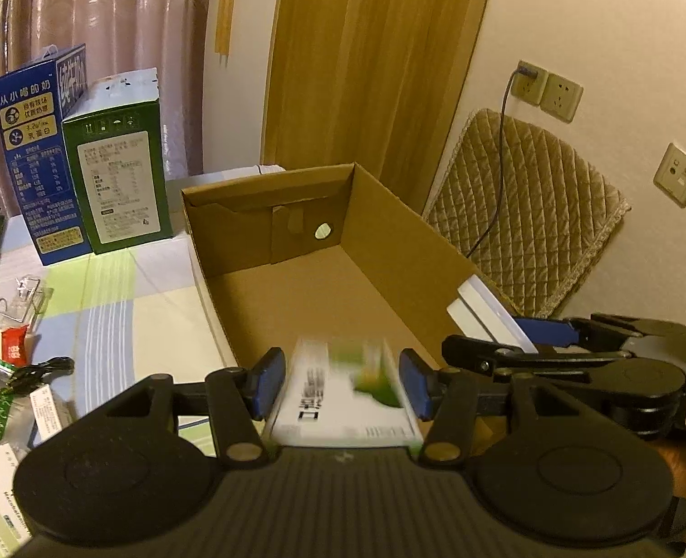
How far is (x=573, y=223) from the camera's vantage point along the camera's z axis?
533mm

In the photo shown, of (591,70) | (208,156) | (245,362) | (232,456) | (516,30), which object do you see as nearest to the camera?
(232,456)

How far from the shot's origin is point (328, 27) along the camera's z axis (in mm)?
491

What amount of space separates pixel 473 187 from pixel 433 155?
0.618 feet

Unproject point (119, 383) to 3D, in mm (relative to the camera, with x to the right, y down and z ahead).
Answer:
(-226, 107, 277)

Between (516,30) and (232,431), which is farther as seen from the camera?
(516,30)

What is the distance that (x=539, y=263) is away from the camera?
0.61m

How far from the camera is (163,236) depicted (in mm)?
433

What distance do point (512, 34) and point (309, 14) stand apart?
0.47m

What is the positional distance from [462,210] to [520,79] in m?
0.35

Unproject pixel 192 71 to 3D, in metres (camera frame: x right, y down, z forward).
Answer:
(-0.582, -0.799, 1.033)

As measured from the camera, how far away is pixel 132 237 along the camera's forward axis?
405 millimetres

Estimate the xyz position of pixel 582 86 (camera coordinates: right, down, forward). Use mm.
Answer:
(486, -387, 471)

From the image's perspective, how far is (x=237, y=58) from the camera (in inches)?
25.68

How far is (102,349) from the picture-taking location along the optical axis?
0.975 ft

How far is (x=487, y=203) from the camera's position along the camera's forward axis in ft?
2.31

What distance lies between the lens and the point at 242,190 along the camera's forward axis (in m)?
0.34

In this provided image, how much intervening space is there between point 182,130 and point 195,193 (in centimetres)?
113.2

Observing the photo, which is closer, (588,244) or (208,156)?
(588,244)

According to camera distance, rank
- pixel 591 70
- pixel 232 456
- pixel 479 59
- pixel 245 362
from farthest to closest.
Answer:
pixel 479 59
pixel 591 70
pixel 245 362
pixel 232 456

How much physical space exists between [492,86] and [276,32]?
51.8 cm

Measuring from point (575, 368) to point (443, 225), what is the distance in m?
0.74

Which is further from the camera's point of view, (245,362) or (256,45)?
(256,45)
